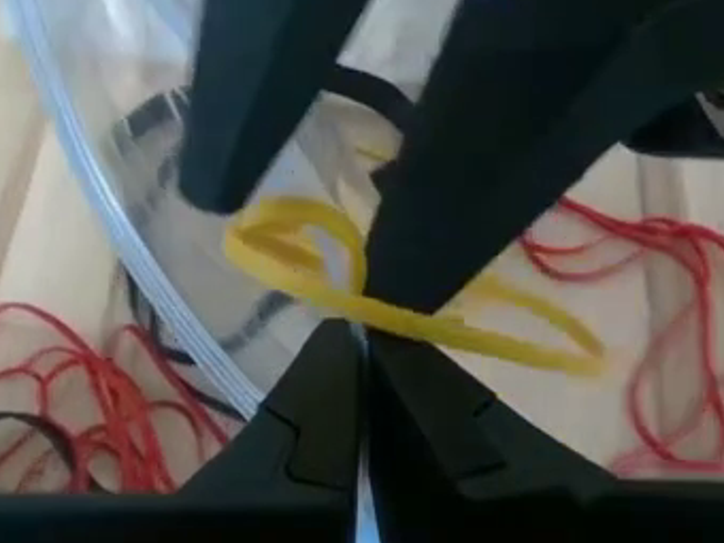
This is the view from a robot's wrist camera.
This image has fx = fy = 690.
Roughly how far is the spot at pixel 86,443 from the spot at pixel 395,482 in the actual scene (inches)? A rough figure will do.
7 in
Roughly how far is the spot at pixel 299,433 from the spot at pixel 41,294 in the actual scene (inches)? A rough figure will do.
9 in
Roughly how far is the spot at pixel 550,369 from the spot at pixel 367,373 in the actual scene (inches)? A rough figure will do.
7 in
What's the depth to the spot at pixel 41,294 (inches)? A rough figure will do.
10 in
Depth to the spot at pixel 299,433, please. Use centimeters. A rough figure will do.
7 cm
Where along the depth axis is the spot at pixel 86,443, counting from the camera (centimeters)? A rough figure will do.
23 cm
